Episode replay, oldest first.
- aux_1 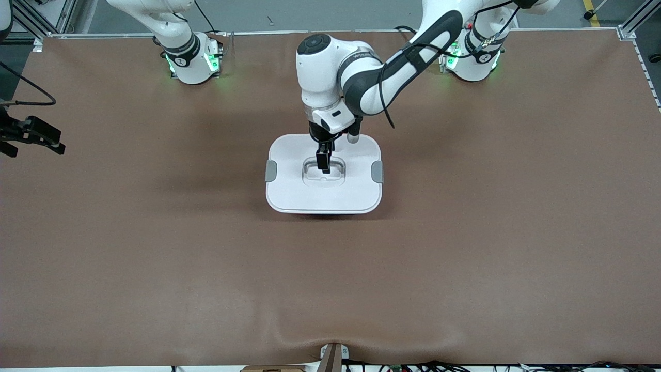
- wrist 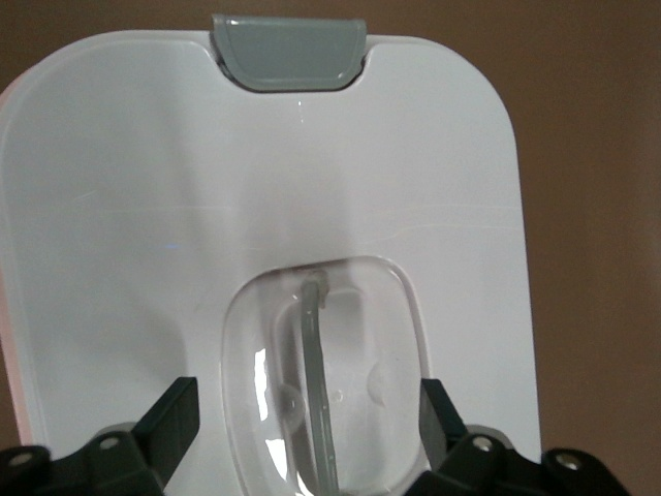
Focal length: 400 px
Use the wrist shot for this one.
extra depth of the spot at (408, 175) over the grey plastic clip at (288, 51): 2.5 cm
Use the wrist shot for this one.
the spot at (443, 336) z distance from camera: 19.6 cm
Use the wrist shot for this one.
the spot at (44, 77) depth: 14.5 cm
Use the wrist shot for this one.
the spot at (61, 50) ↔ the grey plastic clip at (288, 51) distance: 8.4 cm
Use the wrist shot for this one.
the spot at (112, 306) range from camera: 15.5 cm
